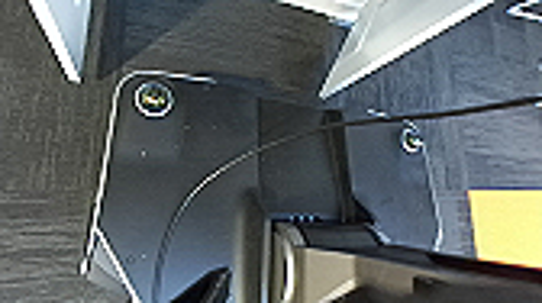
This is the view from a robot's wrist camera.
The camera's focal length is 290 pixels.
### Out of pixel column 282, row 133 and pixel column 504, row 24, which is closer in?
pixel column 282, row 133

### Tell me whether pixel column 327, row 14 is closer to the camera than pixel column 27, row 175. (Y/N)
N.

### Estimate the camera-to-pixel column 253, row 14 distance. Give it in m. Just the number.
0.848

